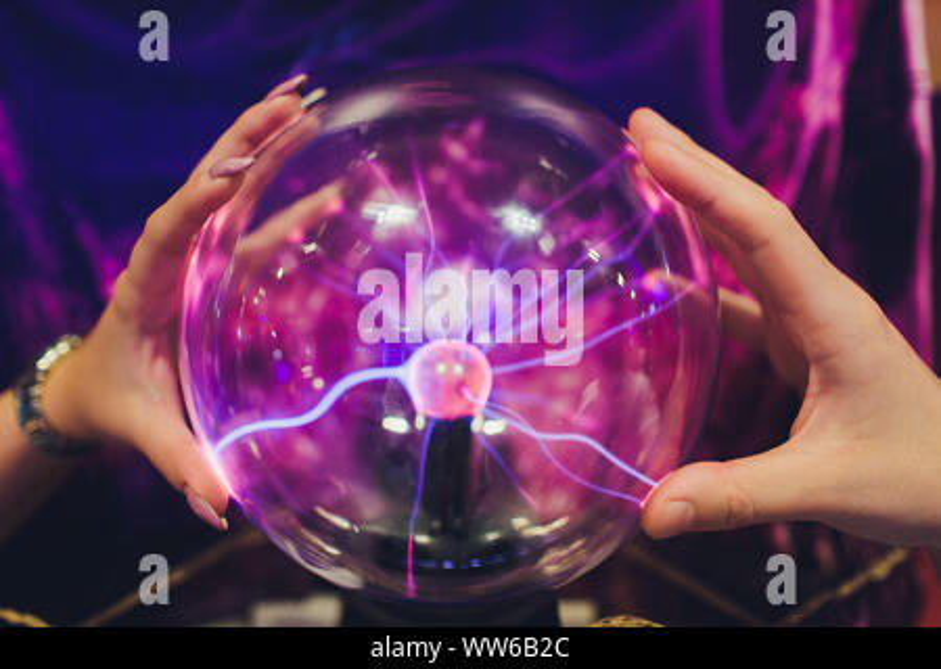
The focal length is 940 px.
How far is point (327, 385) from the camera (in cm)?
31.7
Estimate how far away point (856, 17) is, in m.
0.490
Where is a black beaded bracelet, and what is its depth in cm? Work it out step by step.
Location: (34, 402)
Edges: (44, 352), (49, 454)
Size in pixels = sqrt((49 - 44)**2 + (454 - 352)**2) = 102 px
Actual size ~ 5.0 cm
Distance from the camera = focal length * actual size / size in pixels = 940 * 5.0 / 102 = 46.1 cm
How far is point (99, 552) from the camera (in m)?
0.547
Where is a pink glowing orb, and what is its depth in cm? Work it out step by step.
Location: (448, 337)
Edges: (268, 534), (628, 145)
Size in pixels = sqrt((628 - 268)**2 + (534 - 145)**2) = 530 px
Actual size ~ 18.5 cm
Distance from the camera = focal length * actual size / size in pixels = 940 * 18.5 / 530 = 32.8 cm
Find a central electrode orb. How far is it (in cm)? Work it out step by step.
Location: (448, 379)
Edges: (406, 377), (492, 381)
Size in pixels = sqrt((492 - 406)**2 + (381 - 377)**2) = 86 px
Actual size ~ 2.9 cm
Distance from the camera = focal length * actual size / size in pixels = 940 * 2.9 / 86 = 31.7 cm
